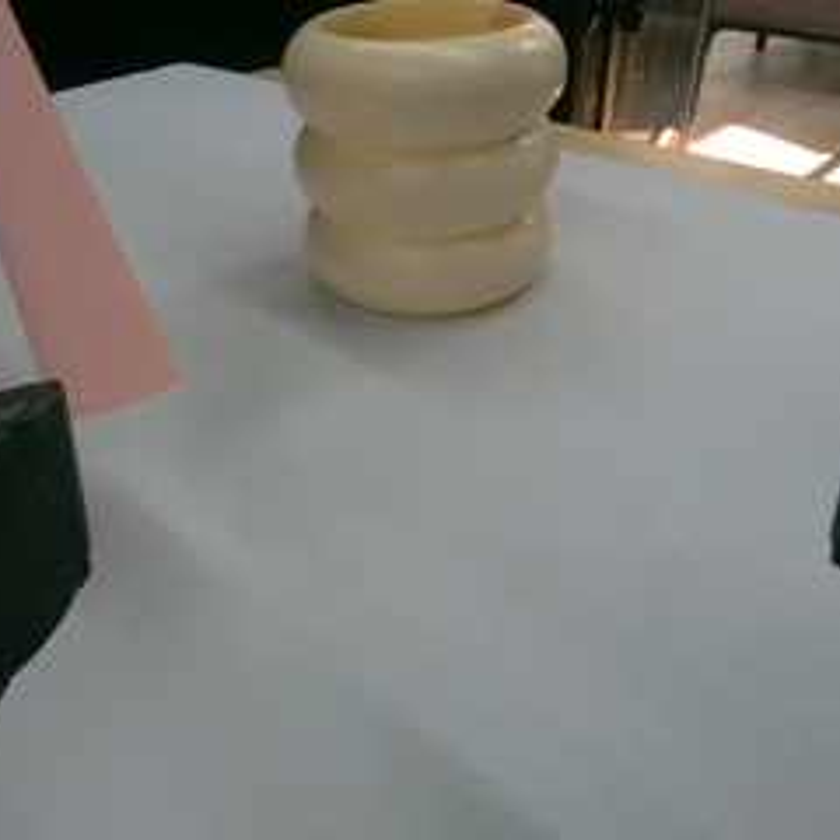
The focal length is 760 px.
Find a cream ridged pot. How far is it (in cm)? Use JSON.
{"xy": [425, 78], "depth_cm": 23.9}
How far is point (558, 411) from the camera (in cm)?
25.1
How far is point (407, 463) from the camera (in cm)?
23.3
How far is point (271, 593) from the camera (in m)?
0.194
